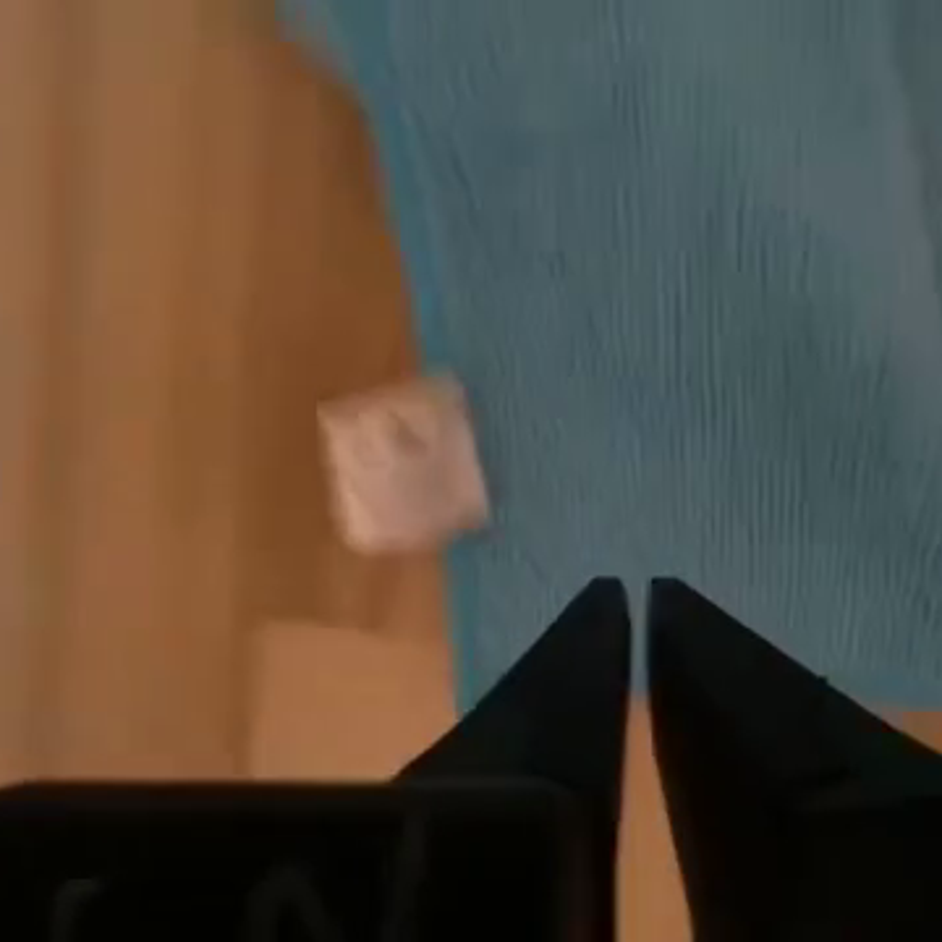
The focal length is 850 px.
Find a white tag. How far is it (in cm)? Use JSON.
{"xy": [404, 472], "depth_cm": 12.7}
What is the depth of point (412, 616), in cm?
13.6
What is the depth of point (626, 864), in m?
0.153
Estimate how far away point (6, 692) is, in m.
0.133
